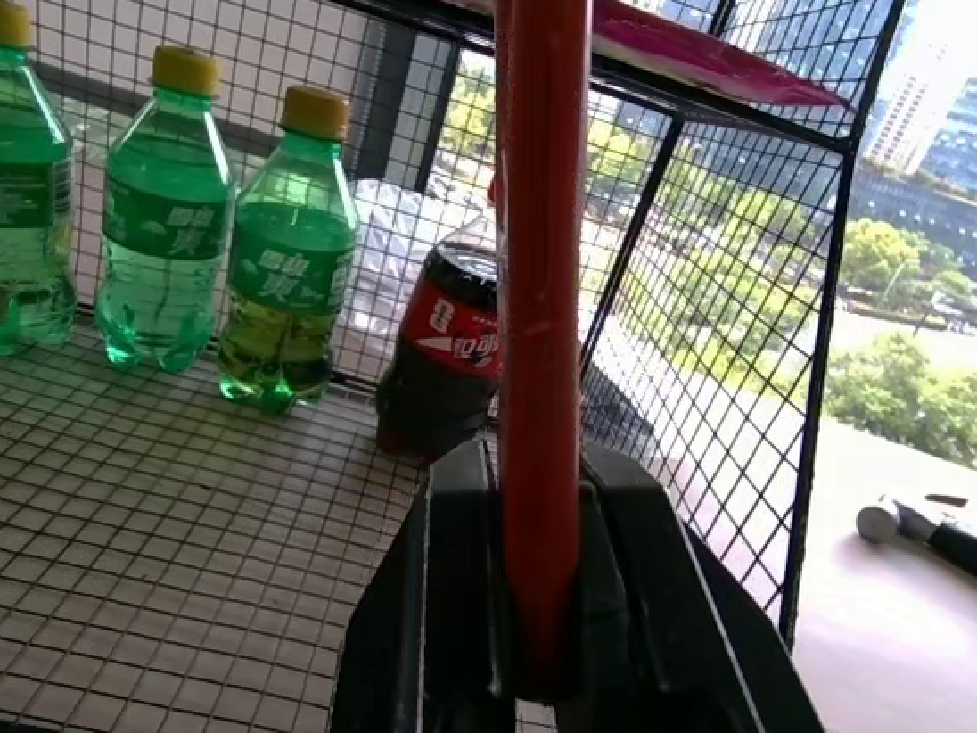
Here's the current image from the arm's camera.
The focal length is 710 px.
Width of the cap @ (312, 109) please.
2.7 cm
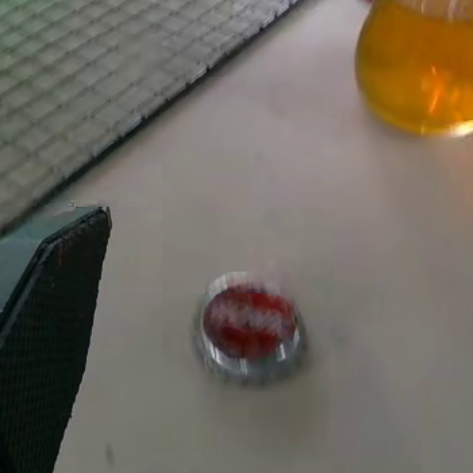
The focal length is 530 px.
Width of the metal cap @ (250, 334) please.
2.7 cm
